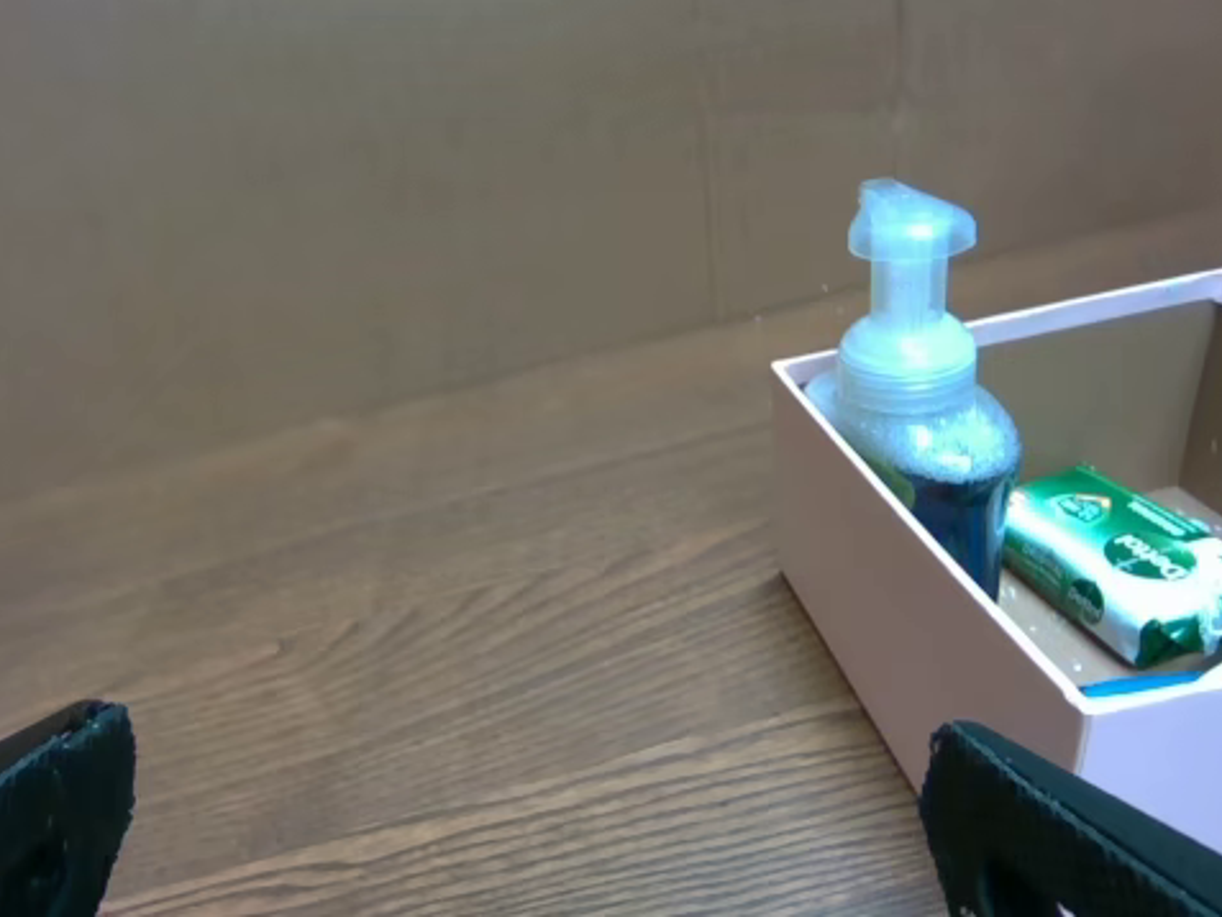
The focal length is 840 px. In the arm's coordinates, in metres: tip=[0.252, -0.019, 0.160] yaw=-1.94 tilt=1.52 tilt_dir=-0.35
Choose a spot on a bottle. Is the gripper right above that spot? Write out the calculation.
Bottle: at (900, 400)
Where the gripper would land: below the picture
Offset right in the picture ≈ 0.109 m
Offset up in the picture ≈ 0.172 m
Picture right, in the arm's axes = (cos(yaw), sin(yaw)) = (cos(-1.94), sin(-1.94)) = (-0.361, -0.933)
Picture up, in the arm's axes = (-sin(yaw), cos(yaw)) = (0.933, -0.361)
Move = offset right × picture right + offset up × picture up = 0.109 × (-0.361, -0.933) + 0.172 × (0.933, -0.361) = (0.121, -0.164) m
Goal = tip + move = (0.252, -0.019) + (0.121, -0.164) = (0.373, -0.183) m
Length of the move = √(0.121² + (-0.164)²) = 0.204 m
Lined up (within 0.02 m)? 0.204 ≥ 0.02, so no
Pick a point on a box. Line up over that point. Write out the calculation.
Box: at (1164, 380)
Where the gripper would land: below the picture
Offset right in the picture ≈ 0.248 m
Offset up in the picture ≈ 0.248 m
Picture right, in the arm's axes = (cos(yaw), sin(yaw)) = (cos(-1.94), sin(-1.94)) = (-0.361, -0.933)
Picture up, in the arm's axes = (-sin(yaw), cos(yaw)) = (0.933, -0.361)
Move = offset right × picture right + offset up × picture up = 0.248 × (-0.361, -0.933) + 0.248 × (0.933, -0.361) = (0.142, -0.321) m
Goal = tip + move = (0.252, -0.019) + (0.142, -0.321) = (0.394, -0.340) m
Length of the move = √(0.142² + (-0.321)²) = 0.351 m
Lined up to begin with (within 0.02 m)? 0.351 ≥ 0.02, so no
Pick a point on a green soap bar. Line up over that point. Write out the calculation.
Green soap bar: at (1133, 569)
Where the gripper would land: below the picture
Offset right in the picture ≈ 0.196 m
Offset up in the picture ≈ 0.173 m
Picture right, in the arm's axes = (cos(yaw), sin(yaw)) = (cos(-1.94), sin(-1.94)) = (-0.361, -0.933)
Picture up, in the arm's axes = (-sin(yaw), cos(yaw)) = (0.933, -0.361)
Move = offset right × picture right + offset up × picture up = 0.196 × (-0.361, -0.933) + 0.173 × (0.933, -0.361) = (0.091, -0.245) m
Goal = tip + move = (0.252, -0.019) + (0.091, -0.245) = (0.343, -0.264) m
Length of the move = √(0.091² + (-0.245)²) = 0.261 m
Lined up to begin with (within 0.02 m)? 0.261 ≥ 0.02, so no
